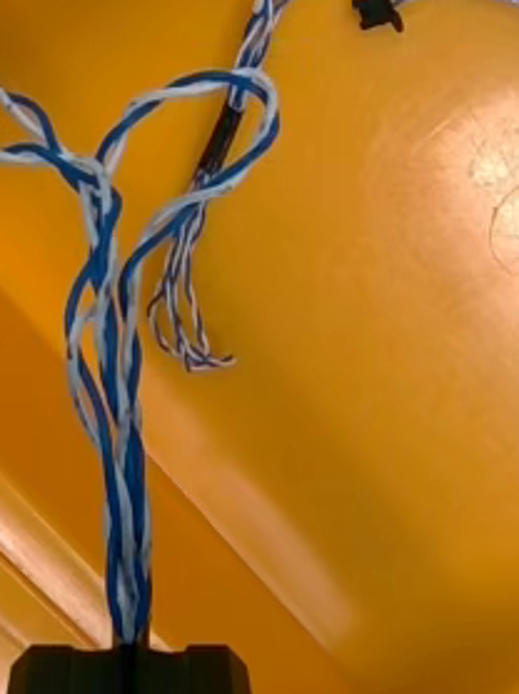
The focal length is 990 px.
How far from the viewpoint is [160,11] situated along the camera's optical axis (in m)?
0.240

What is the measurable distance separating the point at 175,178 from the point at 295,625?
0.530 ft

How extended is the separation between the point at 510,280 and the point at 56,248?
0.130m

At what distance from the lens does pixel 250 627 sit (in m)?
0.311

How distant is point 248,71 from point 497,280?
100 millimetres

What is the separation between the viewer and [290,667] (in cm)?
32.2

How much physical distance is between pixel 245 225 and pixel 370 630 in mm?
156

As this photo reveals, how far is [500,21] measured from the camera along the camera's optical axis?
0.256 metres

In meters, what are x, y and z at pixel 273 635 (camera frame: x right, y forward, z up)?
(0.003, 0.325, -0.088)

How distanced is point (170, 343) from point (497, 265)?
0.096m

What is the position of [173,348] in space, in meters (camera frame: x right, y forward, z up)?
(-0.025, 0.286, 0.000)

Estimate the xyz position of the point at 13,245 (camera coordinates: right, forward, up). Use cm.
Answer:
(-6.7, 26.5, 2.8)

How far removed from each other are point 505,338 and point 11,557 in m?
0.156

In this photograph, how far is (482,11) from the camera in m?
0.253

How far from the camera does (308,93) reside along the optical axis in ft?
0.842

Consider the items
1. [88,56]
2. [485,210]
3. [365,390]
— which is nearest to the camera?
[88,56]

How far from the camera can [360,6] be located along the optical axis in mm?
244

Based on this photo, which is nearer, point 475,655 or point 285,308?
point 285,308

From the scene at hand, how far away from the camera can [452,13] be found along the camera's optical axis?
0.252 m

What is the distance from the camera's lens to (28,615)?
9.61 inches

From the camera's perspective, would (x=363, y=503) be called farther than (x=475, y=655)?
No

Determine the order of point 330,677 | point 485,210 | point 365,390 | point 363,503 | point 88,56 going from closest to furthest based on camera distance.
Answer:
point 88,56
point 485,210
point 365,390
point 363,503
point 330,677
